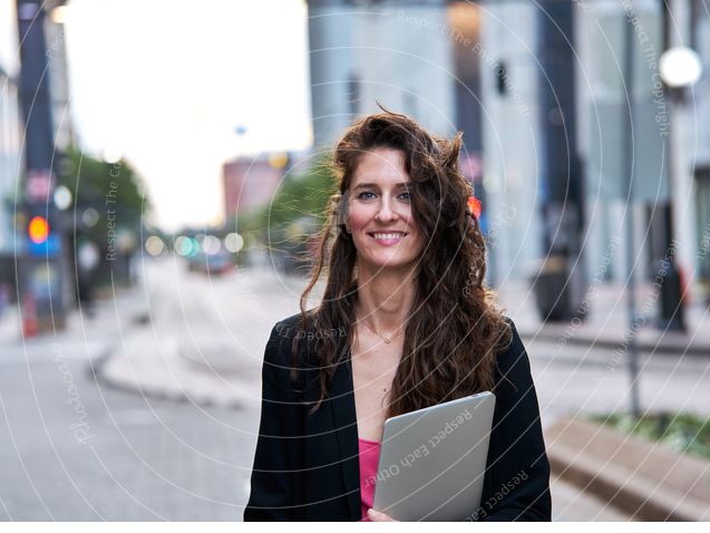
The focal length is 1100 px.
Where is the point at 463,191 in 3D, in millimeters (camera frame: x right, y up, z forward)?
(261, 182, 2670)

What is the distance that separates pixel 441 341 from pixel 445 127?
21.7 metres

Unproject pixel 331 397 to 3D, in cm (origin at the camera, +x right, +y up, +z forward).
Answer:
(-5, -30, 255)

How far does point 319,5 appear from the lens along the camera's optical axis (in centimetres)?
713

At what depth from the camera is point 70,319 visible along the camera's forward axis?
3044 centimetres

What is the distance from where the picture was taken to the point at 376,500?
2.51 meters

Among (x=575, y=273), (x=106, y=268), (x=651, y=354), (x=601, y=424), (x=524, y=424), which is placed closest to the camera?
(x=524, y=424)

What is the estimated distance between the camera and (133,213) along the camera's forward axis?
5.38 m

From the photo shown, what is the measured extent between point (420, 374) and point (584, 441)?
498 cm

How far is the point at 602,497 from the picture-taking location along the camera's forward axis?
6.46m

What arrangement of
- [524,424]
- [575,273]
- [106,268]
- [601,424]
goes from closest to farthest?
[524,424] → [601,424] → [575,273] → [106,268]

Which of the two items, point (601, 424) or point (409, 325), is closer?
point (409, 325)

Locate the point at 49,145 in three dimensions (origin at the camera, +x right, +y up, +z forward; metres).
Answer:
(-4.39, 1.74, 15.77)

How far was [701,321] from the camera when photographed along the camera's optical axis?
18067 millimetres

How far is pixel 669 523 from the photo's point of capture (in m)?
3.11

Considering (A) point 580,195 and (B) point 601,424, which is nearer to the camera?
(B) point 601,424

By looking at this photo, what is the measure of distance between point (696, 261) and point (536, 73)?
7.60 meters

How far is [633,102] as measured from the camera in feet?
48.5

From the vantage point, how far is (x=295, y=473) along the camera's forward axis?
2.62m

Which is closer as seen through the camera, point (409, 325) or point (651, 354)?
point (409, 325)

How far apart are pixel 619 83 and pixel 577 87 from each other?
4.66ft

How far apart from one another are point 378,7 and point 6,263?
3807cm

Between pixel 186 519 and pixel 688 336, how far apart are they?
10.8 meters
